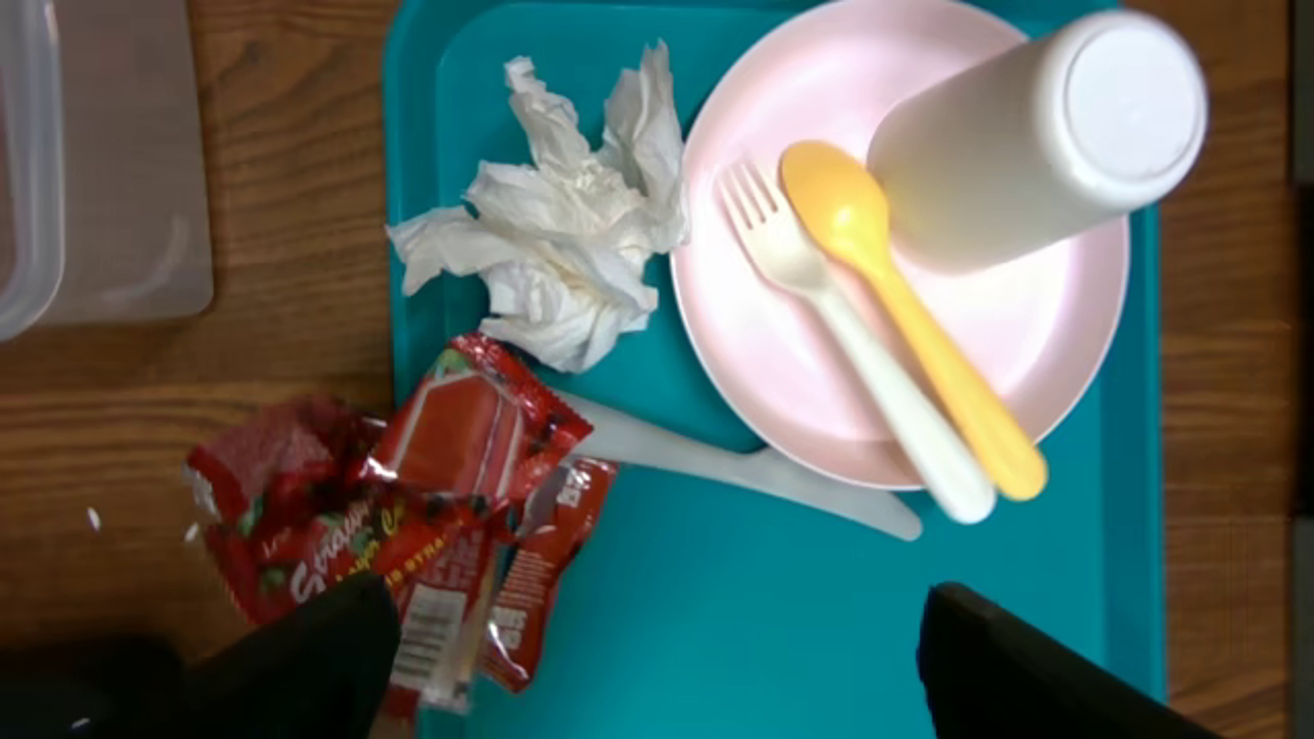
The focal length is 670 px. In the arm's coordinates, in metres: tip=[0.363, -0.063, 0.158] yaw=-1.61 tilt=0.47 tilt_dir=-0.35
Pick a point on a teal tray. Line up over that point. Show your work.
Teal tray: pixel (736, 618)
Where the gripper would land: (591, 458)
Gap right in the image ≈ 0.059 m
Gap up in the image ≈ -0.066 m
Image right, in the arm's axes = (cos(yaw), sin(yaw)) = (cos(-1.61), sin(-1.61)) = (-0.039, -0.999)
Image up, in the arm's axes = (-sin(yaw), cos(yaw)) = (0.999, -0.039)
Move = gap right × image right + gap up × image up = 0.059 × (-0.039, -0.999) + (-0.066) × (0.999, -0.039) = (-0.068, -0.056) m
Goal = tip + move = (0.363, -0.063) + (-0.068, -0.056) = (0.295, -0.119) m
Distance to move = √((-0.068)² + (-0.056)²) = 0.088 m
Already lined up (within 0.02 m)? 0.088 ≥ 0.02, so no
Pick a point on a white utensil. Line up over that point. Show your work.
White utensil: pixel (787, 257)
Where the gripper would land: (591, 458)
Gap right in the image ≈ 0.073 m
Gap up in the image ≈ 0.076 m
Image right, in the arm's axes = (cos(yaw), sin(yaw)) = (cos(-1.61), sin(-1.61)) = (-0.039, -0.999)
Image up, in the arm's axes = (-sin(yaw), cos(yaw)) = (0.999, -0.039)
Move = gap right × image right + gap up × image up = 0.073 × (-0.039, -0.999) + 0.076 × (0.999, -0.039) = (0.073, -0.076) m
Goal = tip + move = (0.363, -0.063) + (0.073, -0.076) = (0.436, -0.139) m
Distance to move = √(0.073² + (-0.076)²) = 0.105 m
Already lined up (within 0.02 m)? 0.105 ≥ 0.02, so no
